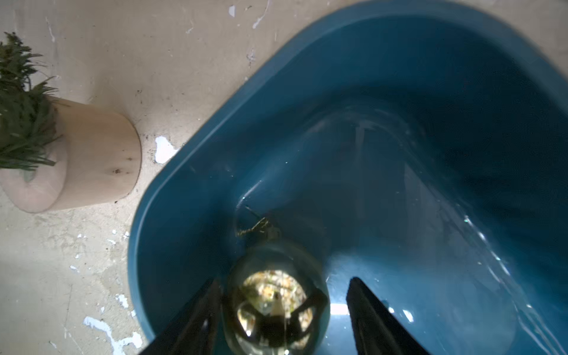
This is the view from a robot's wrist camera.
Give the sideways, vertical and forward/back distances from the fingertips to the tray at (215,148). Give it in millimeters.
Answer: Left by 30 mm, up by 60 mm, forward by 19 mm.
By how much, and which way, is the gold ball at (275,304) off to the side of the gripper, in millimeters?
Answer: Left by 4 mm.
